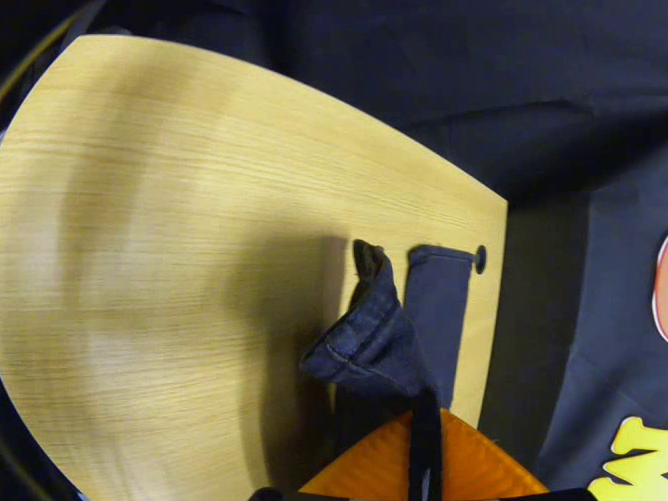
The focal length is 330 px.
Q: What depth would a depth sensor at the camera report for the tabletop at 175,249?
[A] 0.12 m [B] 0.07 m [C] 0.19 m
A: C
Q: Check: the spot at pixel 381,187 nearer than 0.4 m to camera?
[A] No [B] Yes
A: B
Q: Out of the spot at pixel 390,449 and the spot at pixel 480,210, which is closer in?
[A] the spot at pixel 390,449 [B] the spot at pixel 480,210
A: A
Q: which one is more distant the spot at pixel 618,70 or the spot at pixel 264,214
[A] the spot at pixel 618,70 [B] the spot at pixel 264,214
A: A
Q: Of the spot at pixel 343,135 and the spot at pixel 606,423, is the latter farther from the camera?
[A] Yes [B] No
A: A
